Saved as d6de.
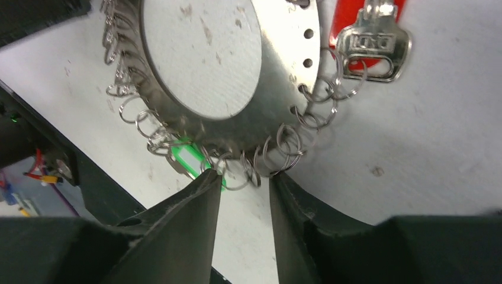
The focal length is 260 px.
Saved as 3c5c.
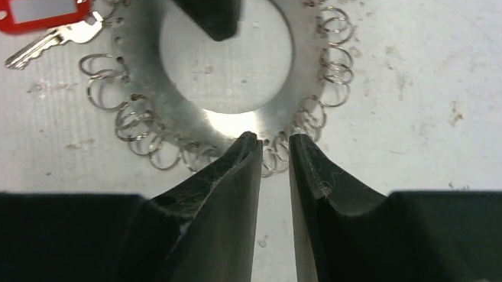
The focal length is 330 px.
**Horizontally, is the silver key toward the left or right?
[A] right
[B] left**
B

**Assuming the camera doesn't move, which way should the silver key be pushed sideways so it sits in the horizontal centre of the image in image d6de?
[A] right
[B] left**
B

